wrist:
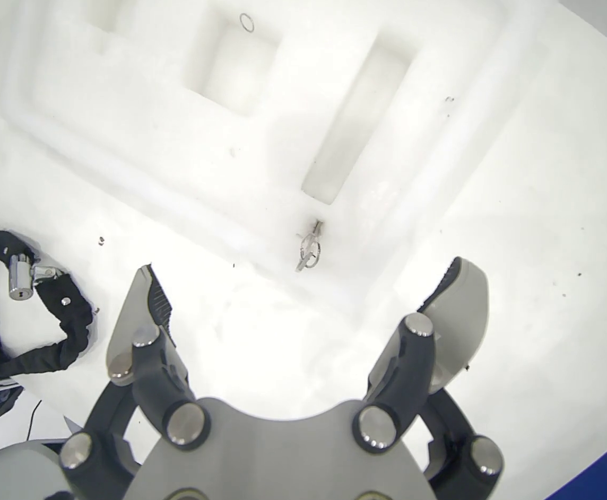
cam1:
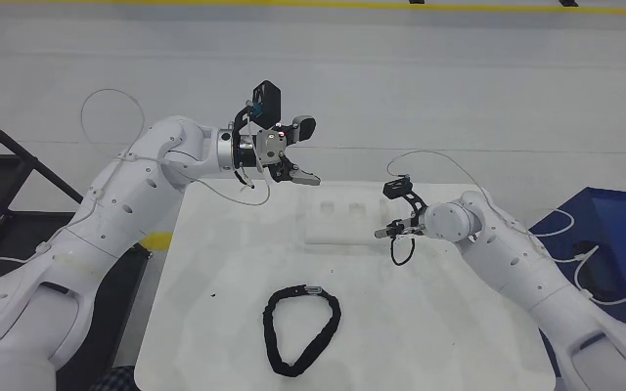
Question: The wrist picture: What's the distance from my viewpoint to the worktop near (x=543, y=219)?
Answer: 17.1 cm, roughly.

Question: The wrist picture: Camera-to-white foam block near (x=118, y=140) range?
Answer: Roughly 18.8 cm.

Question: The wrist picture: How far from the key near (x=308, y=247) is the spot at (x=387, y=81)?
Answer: It's about 11.9 cm.

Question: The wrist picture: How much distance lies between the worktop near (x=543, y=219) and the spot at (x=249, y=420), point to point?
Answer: They're about 22.0 cm apart.

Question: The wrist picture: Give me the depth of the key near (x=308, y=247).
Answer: Close to 19.9 cm.

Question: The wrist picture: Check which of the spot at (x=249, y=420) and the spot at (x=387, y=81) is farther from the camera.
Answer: The spot at (x=387, y=81) is further away.

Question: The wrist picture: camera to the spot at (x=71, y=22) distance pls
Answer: Approximately 16.8 cm.

